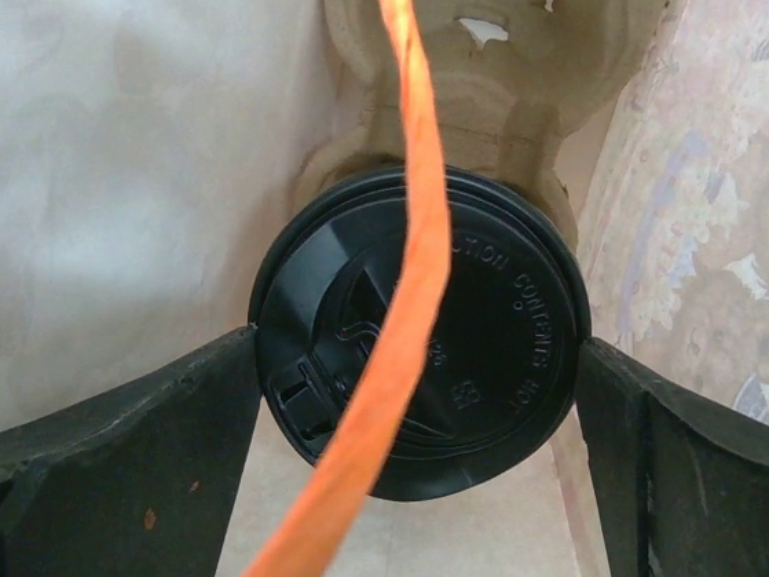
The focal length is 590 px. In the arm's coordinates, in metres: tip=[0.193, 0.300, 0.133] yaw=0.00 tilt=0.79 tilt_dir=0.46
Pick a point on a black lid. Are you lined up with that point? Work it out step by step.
Black lid: at (491, 398)
Spot straight below the gripper: (416, 343)
Offset right in the image ~ 0.005 m
Offset up in the image ~ -0.006 m
Image right, in the arm's axes = (cos(yaw), sin(yaw)) = (cos(0.00), sin(0.00)) = (1.000, 0.000)
Image up, in the arm's axes = (-sin(yaw), cos(yaw)) = (0.000, 1.000)
Move = offset right * image right + offset up * image up = 0.005 * (1.000, 0.000) + (-0.006) * (0.000, 1.000) = (0.005, -0.006) m
Goal = tip + move = (0.193, 0.300) + (0.005, -0.006) = (0.198, 0.294) m
Distance to move = sqrt(0.005**2 + (-0.006)**2) = 0.008 m
Lined up (within 0.02 m)? 0.008 < 0.02, so yes
